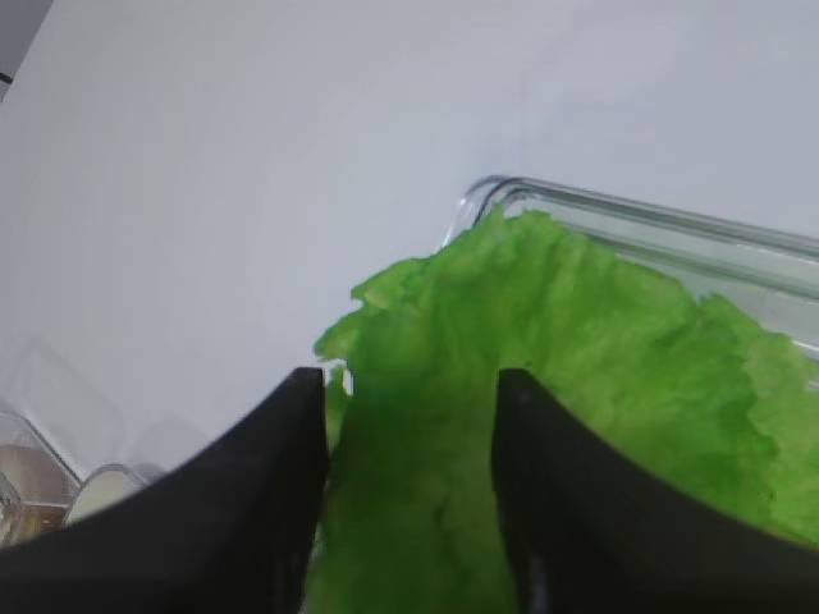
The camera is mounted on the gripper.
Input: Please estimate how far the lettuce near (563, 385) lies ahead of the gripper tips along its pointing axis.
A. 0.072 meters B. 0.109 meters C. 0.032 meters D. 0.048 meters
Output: C
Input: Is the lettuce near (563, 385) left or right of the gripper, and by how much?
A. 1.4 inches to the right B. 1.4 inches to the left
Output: A
